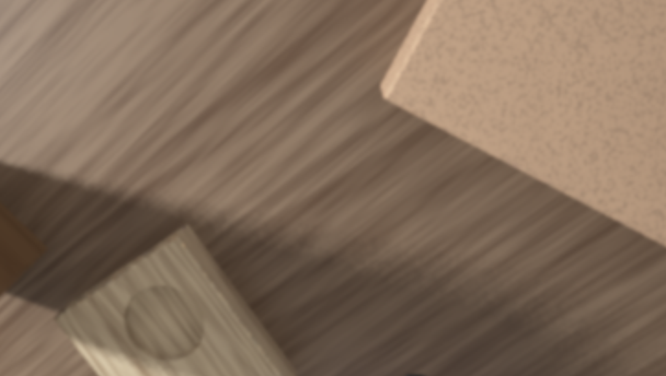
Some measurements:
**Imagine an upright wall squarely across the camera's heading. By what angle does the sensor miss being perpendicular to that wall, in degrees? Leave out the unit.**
14

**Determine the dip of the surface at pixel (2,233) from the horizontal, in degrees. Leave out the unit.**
90

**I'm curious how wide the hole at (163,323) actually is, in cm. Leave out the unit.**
3

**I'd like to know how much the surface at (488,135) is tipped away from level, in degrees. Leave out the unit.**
1

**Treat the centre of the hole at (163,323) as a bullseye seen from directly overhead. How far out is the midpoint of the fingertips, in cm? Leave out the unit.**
4

